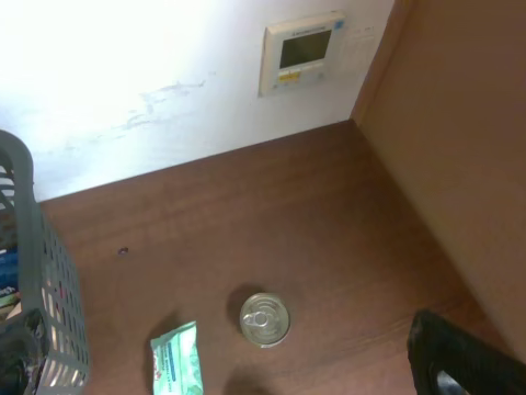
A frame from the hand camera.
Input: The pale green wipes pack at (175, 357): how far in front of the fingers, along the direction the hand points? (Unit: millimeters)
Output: Approximately 278 mm
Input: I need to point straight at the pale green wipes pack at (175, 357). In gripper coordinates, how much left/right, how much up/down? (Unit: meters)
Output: Left: 0.076 m, then down: 0.331 m
